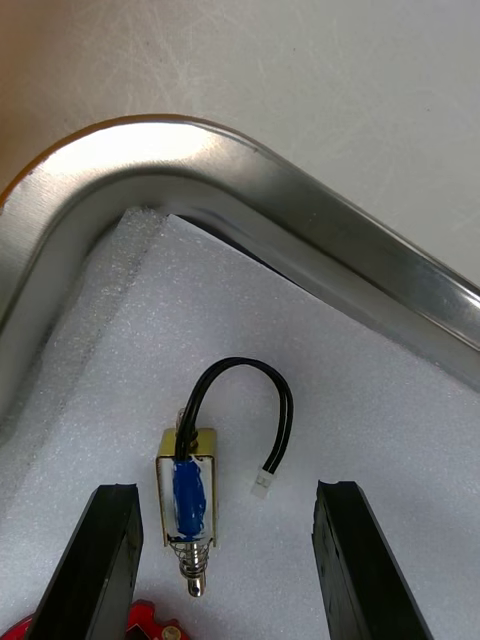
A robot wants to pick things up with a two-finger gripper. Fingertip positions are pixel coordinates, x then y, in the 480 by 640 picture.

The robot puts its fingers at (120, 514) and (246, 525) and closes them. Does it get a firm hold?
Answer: Yes

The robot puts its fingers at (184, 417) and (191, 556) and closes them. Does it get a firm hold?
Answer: No

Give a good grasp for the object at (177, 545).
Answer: [[124, 494], [252, 487]]

